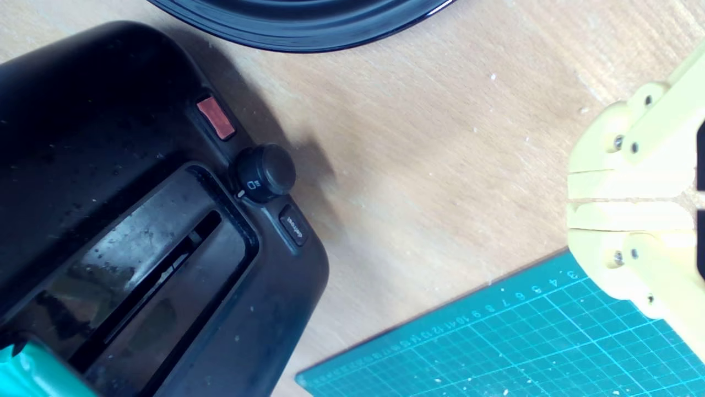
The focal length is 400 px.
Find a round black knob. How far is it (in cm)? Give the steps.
Position in the image: (265, 170)
Edge pixels: (239, 183), (292, 161)
Size in the image = √((292 - 239)² + (183 - 161)²) = 57 px
True size ≈ 3.8 cm
Distance = focal length · true size / size in the image = 400 · 3.8 / 57 = 26.7 cm
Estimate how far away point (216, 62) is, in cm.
30.9
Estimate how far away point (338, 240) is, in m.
0.369
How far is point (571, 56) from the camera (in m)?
0.222
